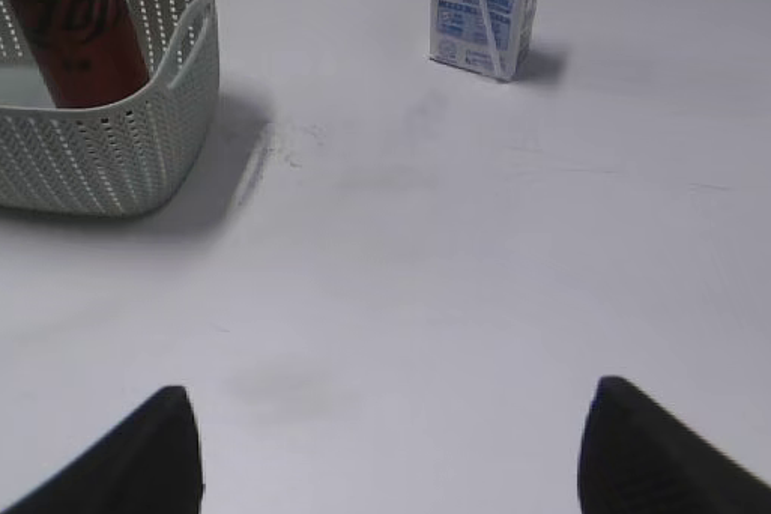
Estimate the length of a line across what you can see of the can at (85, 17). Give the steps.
Real size ≈ 5.1 cm
Endpoints: (25, 38), (126, 4)
Size in pixels = √((126 - 25)² + (38 - 4)²) = 107 px
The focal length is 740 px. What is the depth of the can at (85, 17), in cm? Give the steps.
Distance from the camera = focal length × real size / size in pixels = 740 × 5.1 / 107 = 35.3 cm
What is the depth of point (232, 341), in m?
0.368
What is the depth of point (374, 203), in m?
0.427
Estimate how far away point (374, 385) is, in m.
0.351
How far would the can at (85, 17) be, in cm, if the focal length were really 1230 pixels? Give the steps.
Distance from the camera = focal length × real size / size in pixels = 1230 × 5.1 / 107 = 58.6 cm
